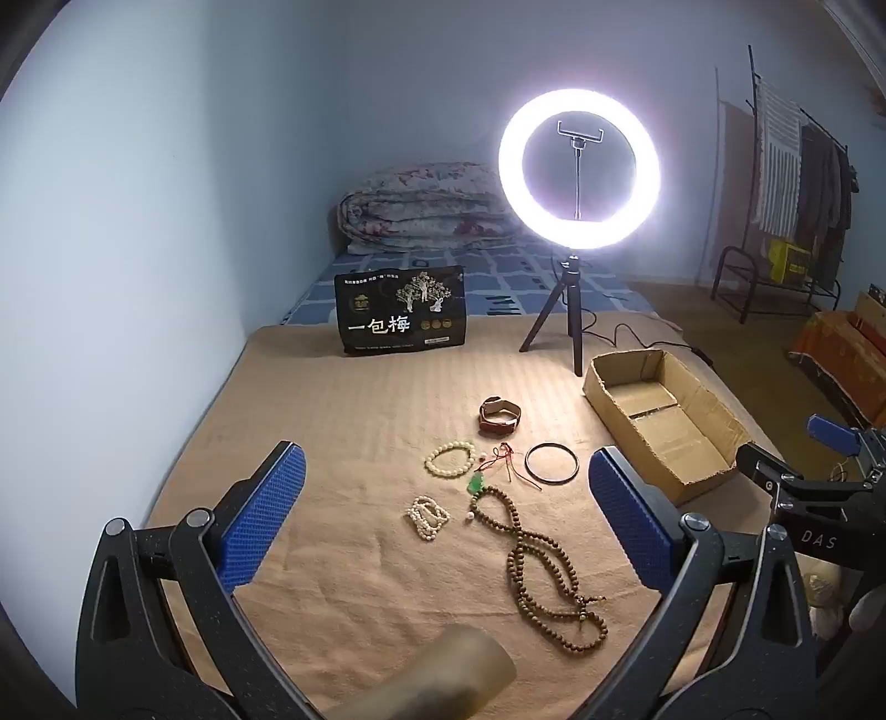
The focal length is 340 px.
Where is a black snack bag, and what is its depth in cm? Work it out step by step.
Pixel: (389, 310)
Endpoints: (336, 313), (465, 306)
Span in the image = sqrt((465 - 336)^2 + (313 - 306)^2) = 129 px
Real span: about 23.4 cm
Depth = focal length * real span / span in the image = 340 * 23.4 / 129 = 61.7 cm
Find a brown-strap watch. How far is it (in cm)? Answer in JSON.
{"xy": [499, 426], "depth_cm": 44.5}
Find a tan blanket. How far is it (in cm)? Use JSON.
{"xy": [349, 591], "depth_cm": 26.6}
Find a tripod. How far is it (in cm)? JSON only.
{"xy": [570, 281], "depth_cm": 54.1}
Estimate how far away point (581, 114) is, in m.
0.391
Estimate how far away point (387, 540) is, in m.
0.319
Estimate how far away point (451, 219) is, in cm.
121.2
